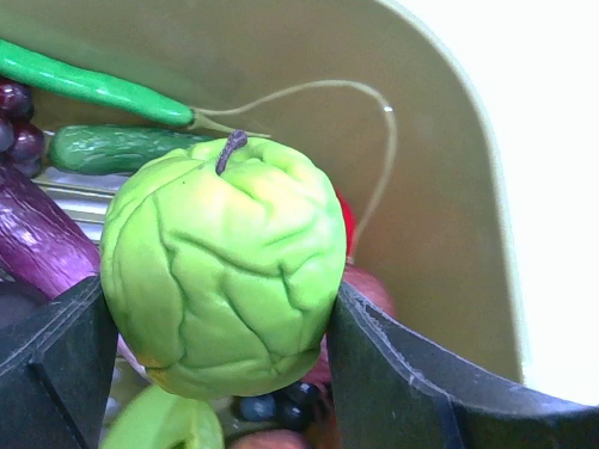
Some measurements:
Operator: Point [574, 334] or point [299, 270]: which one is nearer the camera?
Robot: point [299, 270]
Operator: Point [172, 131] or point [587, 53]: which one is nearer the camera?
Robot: point [172, 131]
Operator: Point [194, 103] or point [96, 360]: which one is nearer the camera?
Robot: point [96, 360]
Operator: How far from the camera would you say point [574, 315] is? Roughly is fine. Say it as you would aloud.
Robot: forty-six centimetres
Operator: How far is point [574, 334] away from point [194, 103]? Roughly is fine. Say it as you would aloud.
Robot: thirty-six centimetres
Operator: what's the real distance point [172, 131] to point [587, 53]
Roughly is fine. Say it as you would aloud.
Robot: forty-nine centimetres
